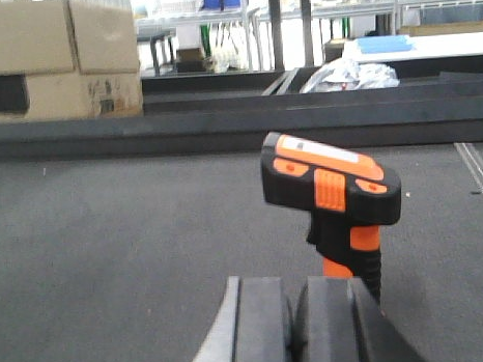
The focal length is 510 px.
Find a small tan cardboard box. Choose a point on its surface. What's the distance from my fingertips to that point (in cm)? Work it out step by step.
Where the fingertips would meet: pixel (294, 306), depth ≈ 12.0 cm
Small tan cardboard box: pixel (72, 50), depth ≈ 94.7 cm
Ahead = object depth - fingertip depth = 94.7 - 12.0 = 82.7 cm
Right of the fingertips ≈ -40.9 cm
Down from the fingertips ≈ -26.7 cm
Distance = sqrt(ahead^2 + right^2 + down^2) = sqrt(82.7^2 + (-40.9)^2 + (-26.7)^2) = 96.0 cm
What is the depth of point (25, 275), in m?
0.601
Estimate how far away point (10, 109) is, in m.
1.001
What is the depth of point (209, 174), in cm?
85.0
